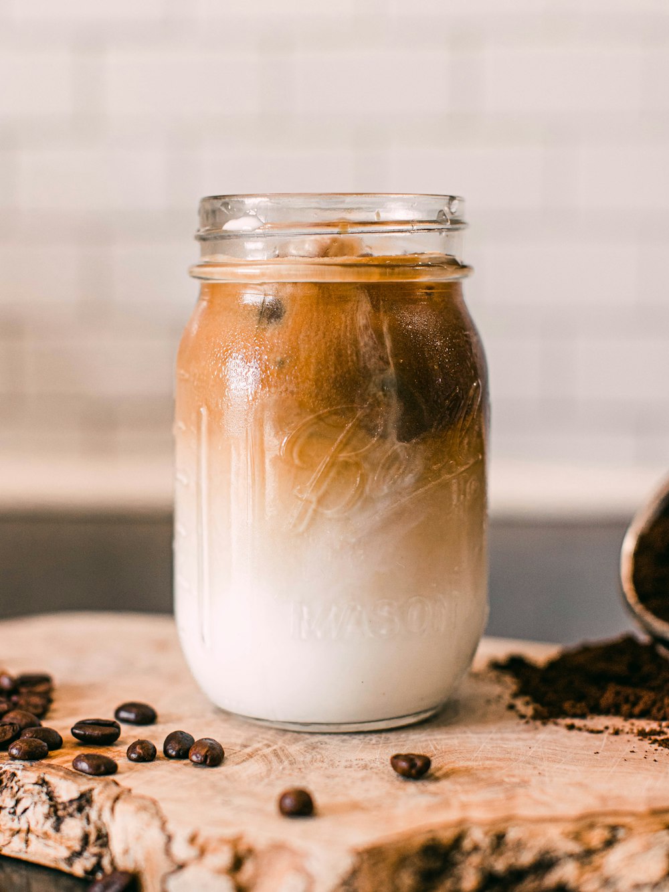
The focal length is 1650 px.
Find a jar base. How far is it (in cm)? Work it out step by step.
Position in the image: (347, 725)
Endpoints: (235, 714), (440, 708)
Size in the image = √((440 − 235)² + (714 − 708)²) = 205 px
Physical size ≈ 5.2 cm
Distance from the camera = focal length × physical size / size in the image = 1650 × 5.2 / 205 = 41.9 cm
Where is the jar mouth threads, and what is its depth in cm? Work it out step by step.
Position in the image: (331, 227)
Endpoints: (197, 230), (465, 227)
Size in the image = √((465 − 197)² + (230 − 227)²) = 268 px
Physical size ≈ 6.6 cm
Distance from the camera = focal length × physical size / size in the image = 1650 × 6.6 / 268 = 40.6 cm
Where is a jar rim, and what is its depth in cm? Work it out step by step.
Position in the image: (326, 213)
Endpoints: (201, 216), (463, 211)
Size in the image = √((463 − 201)² + (216 − 211)²) = 262 px
Physical size ≈ 6.5 cm
Distance from the camera = focal length × physical size / size in the image = 1650 × 6.5 / 262 = 40.9 cm
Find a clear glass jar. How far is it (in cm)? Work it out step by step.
Position in the image: (331, 462)
Endpoints: (331, 730), (336, 195)
Size in the image = √((336 − 331)² + (730 − 195)²) = 535 px
Physical size ≈ 13.1 cm
Distance from the camera = focal length × physical size / size in the image = 1650 × 13.1 / 535 = 40.4 cm
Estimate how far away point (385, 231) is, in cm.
40.5
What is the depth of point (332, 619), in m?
0.403
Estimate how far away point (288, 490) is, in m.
0.401
